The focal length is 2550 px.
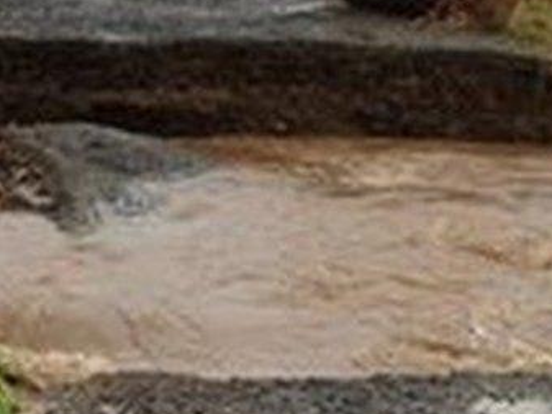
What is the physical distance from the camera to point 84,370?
36.3ft

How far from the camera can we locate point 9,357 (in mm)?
10968

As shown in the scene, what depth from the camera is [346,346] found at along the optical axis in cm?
1245

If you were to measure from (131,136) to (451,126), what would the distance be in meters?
2.62

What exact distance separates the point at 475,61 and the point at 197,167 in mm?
3038

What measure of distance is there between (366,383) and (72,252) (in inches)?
124

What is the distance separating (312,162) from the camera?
16842 millimetres

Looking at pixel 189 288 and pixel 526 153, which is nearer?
pixel 189 288

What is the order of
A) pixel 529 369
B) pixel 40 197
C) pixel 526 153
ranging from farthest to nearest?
pixel 526 153 → pixel 40 197 → pixel 529 369

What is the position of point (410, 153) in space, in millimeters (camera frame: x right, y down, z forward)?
(916, -369, 17399)

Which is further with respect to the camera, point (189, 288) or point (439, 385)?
point (189, 288)

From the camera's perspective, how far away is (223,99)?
1754cm

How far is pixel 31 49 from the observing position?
1725 cm

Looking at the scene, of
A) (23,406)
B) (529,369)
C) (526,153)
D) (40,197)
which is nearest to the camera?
(23,406)

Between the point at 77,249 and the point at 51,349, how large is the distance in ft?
6.48

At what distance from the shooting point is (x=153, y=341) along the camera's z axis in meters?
12.2

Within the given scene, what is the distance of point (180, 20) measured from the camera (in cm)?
1847

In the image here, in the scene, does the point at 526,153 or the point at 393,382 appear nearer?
the point at 393,382

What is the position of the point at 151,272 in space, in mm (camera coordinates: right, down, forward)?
(-651, 343, 13397)

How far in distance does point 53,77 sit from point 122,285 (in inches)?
171

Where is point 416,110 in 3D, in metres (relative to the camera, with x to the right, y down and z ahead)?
(1.00, -0.68, 18.03)

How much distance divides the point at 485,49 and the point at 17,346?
7394 millimetres

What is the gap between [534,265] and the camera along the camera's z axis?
14398 millimetres
